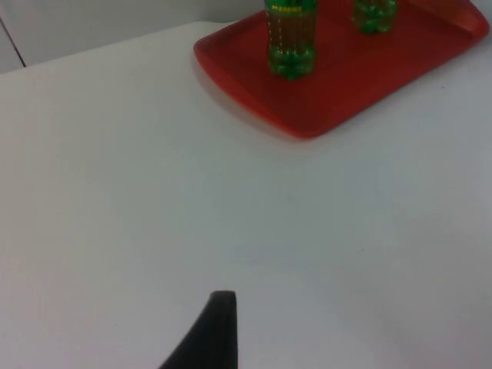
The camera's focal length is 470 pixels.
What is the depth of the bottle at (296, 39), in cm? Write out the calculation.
True size ~ 5.7 cm
Edges: (269, 39), (314, 39)
Size in the image = 314 - 269 = 45 px
Depth = focal length * true size / size in the image = 470 * 5.7 / 45 = 59.5 cm
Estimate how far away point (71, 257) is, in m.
0.47
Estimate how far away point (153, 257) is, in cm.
46.8
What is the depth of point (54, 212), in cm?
51.6
